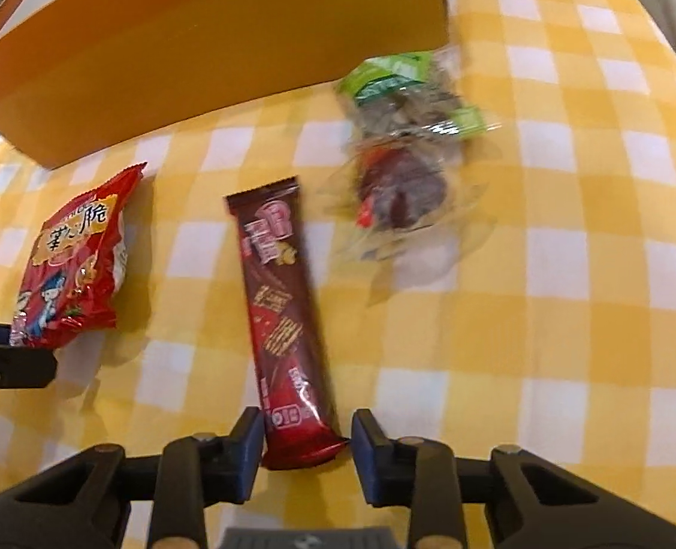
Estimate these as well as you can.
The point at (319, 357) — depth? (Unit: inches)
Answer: About 6.8 inches.
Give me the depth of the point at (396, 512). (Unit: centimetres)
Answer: About 14.8 centimetres.
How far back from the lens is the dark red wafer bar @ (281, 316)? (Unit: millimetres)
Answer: About 174 millimetres.
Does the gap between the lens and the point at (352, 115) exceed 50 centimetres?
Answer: No.
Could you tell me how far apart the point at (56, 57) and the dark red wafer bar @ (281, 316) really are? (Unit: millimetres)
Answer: About 195 millimetres.
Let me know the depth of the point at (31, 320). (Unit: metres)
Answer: About 0.182 metres.
